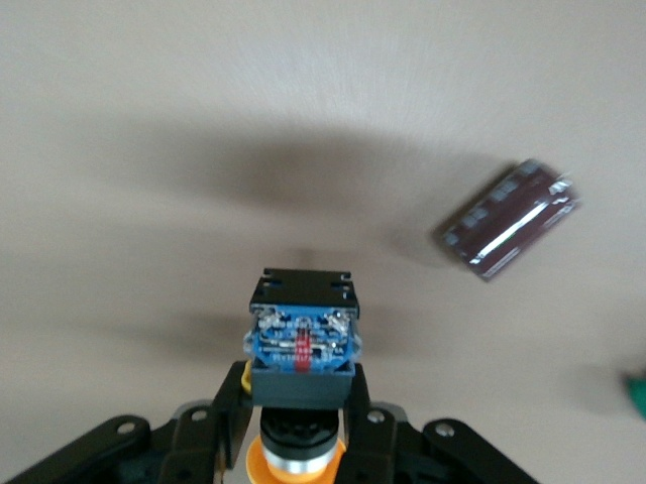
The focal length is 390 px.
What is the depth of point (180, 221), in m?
0.189
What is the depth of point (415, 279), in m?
0.199
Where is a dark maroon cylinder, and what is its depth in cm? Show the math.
Pixel: (532, 197)
Endpoints: (462, 260), (560, 175)
Apparent span = √((560 - 462)² + (260 - 175)²) = 130 px
Real span ≈ 5.3 cm
Distance from the camera = focal length · real span / apparent span = 390 · 5.3 / 130 = 15.9 cm
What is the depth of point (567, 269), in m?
0.199
